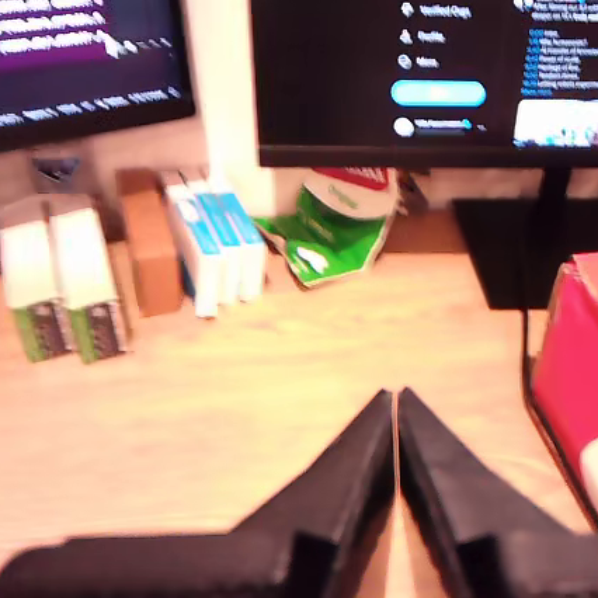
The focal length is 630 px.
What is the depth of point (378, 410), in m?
0.119
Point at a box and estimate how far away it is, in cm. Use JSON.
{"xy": [149, 239], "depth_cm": 49.6}
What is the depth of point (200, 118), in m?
0.562
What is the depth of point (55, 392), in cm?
43.0
